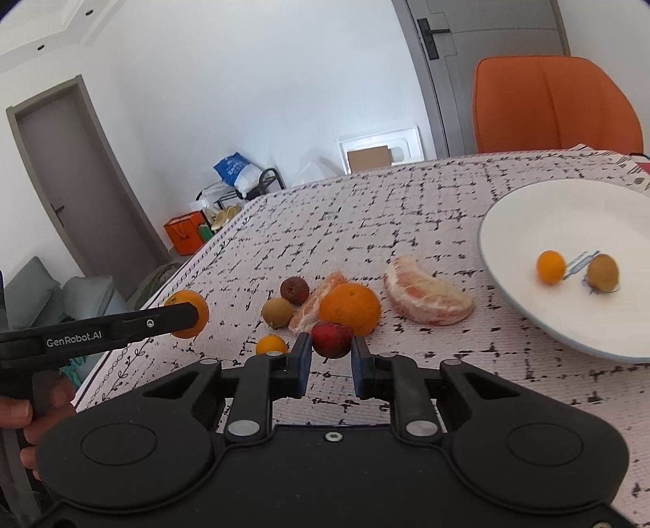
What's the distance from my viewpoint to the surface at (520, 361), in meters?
Depth: 0.154 m.
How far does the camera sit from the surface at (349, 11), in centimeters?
About 116.8 cm from the camera.
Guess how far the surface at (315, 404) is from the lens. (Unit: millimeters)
183 mm from the camera.
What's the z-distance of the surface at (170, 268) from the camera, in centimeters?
Estimated at 243.4 cm.
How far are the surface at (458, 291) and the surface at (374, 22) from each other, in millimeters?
It's about 1622 mm.
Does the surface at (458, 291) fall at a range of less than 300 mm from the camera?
yes
